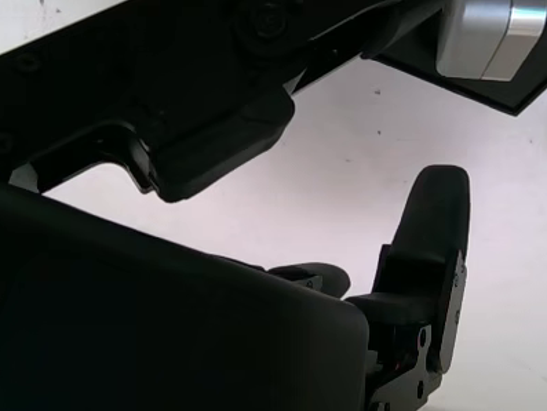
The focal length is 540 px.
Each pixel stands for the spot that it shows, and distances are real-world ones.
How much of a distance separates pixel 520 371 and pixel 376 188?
31.9cm

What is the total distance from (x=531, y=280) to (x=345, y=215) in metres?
0.146

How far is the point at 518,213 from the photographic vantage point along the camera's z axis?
0.313 m

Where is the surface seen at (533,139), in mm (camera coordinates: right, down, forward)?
(131, -33, 259)

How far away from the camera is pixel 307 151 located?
12.00 inches

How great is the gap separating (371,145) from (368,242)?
0.101 m

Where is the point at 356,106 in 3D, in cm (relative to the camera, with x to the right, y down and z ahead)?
(4.2, -4.9, 26.7)

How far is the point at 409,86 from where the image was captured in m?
0.246

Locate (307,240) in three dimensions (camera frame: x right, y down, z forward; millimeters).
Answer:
(25, 25, 388)

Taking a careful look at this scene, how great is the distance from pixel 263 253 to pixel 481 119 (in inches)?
8.30

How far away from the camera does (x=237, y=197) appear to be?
35.8cm

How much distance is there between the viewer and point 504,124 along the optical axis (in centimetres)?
25.5

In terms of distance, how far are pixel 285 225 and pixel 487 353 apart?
0.840ft

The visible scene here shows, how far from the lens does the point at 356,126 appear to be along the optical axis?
27.9 centimetres

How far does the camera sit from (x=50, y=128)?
76mm

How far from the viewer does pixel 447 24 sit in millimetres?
146

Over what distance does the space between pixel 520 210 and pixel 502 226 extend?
0.020 m

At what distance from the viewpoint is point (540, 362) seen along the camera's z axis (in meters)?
0.493
